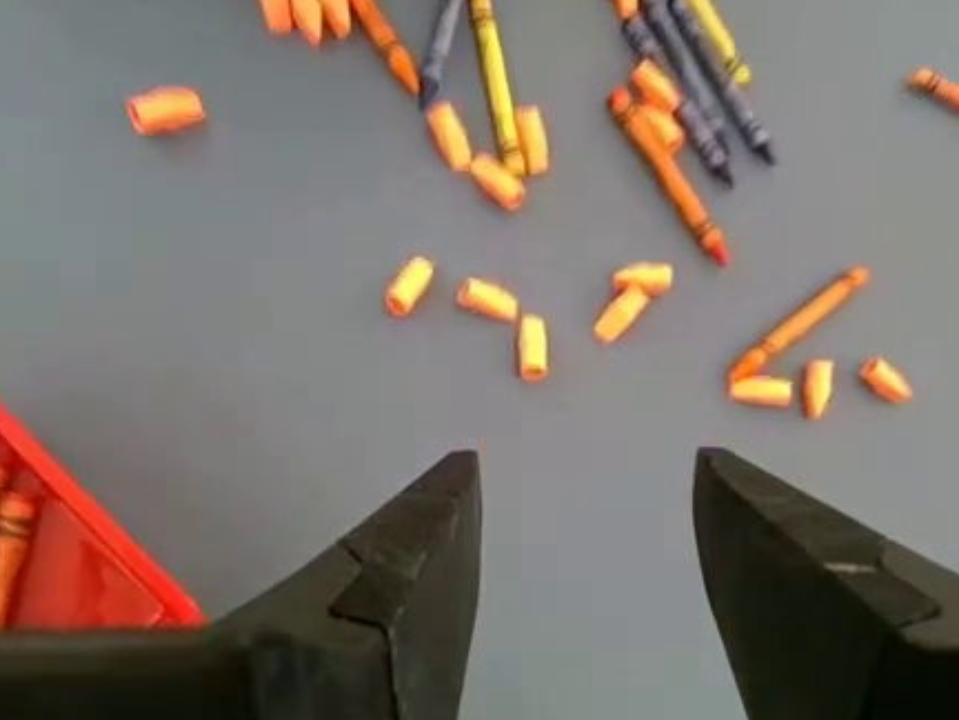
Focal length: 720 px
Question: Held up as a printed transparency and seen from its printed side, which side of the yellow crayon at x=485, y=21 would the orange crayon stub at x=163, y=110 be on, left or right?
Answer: left

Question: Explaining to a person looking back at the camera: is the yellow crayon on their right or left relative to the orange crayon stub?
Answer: left

